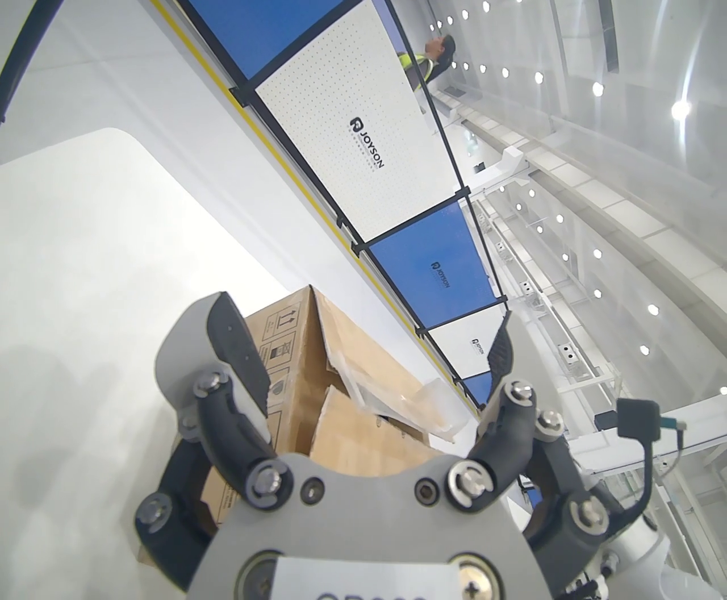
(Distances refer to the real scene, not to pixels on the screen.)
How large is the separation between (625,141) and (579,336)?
3882mm

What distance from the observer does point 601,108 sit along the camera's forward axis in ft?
14.37

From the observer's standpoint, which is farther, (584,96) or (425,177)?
(584,96)

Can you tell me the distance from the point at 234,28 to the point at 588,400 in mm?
7433

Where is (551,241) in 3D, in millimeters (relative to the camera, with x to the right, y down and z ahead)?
(4339, -1420, 6412)

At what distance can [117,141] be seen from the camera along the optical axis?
0.32 m

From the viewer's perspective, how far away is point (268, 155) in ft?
6.22

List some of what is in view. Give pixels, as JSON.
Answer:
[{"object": "cardboard box", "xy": [352, 421]}]

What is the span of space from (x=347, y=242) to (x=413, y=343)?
1.47 meters

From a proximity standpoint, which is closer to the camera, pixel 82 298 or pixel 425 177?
pixel 82 298

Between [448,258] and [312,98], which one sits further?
[448,258]

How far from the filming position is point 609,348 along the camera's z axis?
5476mm

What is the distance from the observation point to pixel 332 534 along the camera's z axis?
0.168ft

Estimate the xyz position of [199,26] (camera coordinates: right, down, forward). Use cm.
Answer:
(-109.2, -173.2, 156.4)

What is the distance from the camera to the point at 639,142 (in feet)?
13.28

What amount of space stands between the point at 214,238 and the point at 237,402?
16.20 inches

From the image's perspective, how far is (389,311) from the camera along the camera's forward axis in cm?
293.8

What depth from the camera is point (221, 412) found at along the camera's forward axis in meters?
0.07
